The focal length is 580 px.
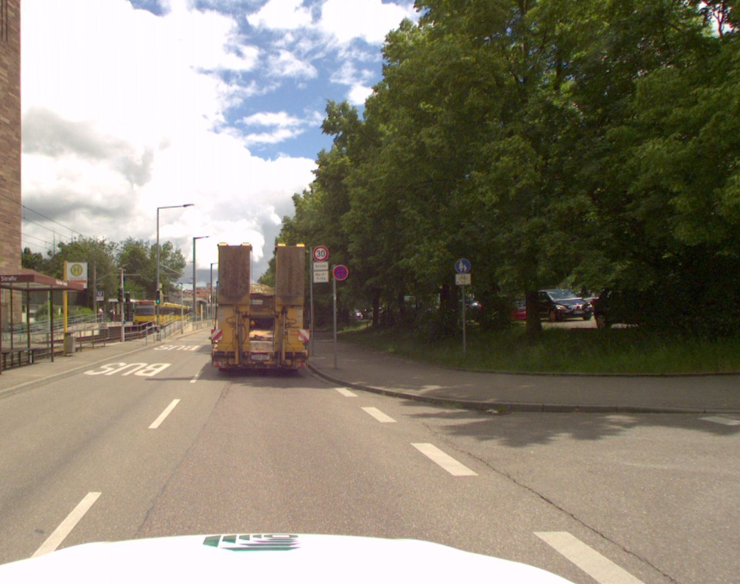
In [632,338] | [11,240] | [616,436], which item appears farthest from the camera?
[11,240]

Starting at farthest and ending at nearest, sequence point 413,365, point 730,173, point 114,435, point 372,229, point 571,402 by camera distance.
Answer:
1. point 372,229
2. point 413,365
3. point 730,173
4. point 571,402
5. point 114,435

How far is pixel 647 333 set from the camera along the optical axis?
665 inches

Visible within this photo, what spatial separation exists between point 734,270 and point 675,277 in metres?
1.17

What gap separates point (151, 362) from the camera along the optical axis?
18.6 m

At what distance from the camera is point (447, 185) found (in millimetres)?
18709

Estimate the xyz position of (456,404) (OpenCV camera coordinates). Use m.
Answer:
(1.36, 1.95, 10.72)

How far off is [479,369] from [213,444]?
9825mm

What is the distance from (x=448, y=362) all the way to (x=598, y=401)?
796 centimetres

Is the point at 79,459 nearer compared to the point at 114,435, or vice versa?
the point at 79,459

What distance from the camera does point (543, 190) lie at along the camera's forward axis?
16.2 m

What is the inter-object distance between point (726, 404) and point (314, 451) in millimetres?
5936

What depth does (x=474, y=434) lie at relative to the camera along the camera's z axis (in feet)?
26.3

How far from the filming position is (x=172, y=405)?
9760 millimetres

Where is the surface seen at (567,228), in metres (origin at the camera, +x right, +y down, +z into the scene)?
(4.00, -1.31, 13.83)

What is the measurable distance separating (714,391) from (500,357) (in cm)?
755

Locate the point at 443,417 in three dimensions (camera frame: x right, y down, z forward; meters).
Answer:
(1.02, 1.95, 9.54)

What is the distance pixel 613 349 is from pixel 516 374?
118 inches

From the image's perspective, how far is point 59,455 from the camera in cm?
587

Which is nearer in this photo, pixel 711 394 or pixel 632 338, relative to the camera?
pixel 711 394

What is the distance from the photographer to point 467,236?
1572 centimetres

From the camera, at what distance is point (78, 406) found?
9177mm

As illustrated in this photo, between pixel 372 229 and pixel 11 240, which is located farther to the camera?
pixel 11 240
